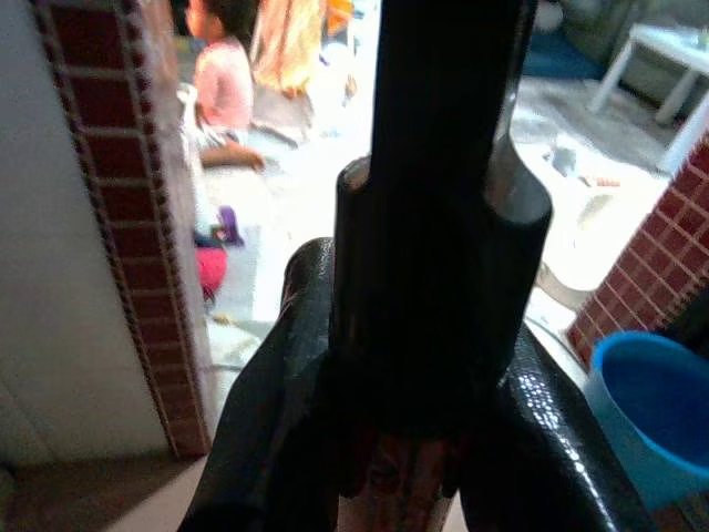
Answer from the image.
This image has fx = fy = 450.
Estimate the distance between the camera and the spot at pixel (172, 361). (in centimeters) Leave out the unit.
61.8

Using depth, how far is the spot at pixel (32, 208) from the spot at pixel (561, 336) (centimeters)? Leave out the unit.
108.7

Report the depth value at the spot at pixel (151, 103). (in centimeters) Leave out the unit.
39.4

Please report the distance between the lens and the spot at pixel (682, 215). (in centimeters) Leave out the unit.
81.9

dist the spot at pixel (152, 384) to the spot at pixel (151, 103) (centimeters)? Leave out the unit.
42.0

